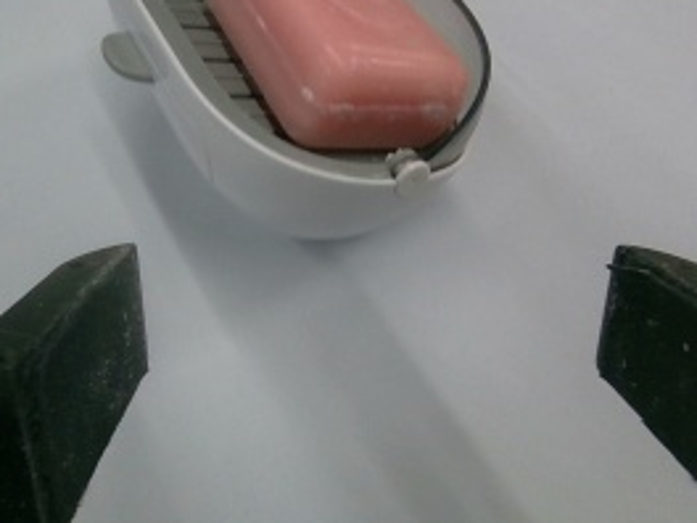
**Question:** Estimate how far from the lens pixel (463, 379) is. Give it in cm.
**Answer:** 16.2 cm

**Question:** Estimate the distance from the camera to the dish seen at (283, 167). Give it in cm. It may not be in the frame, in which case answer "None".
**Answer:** 13.5 cm

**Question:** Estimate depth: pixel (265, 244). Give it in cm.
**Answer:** 18.4 cm

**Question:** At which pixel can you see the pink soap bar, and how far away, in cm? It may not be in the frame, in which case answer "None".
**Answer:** (328, 35), 13.9 cm

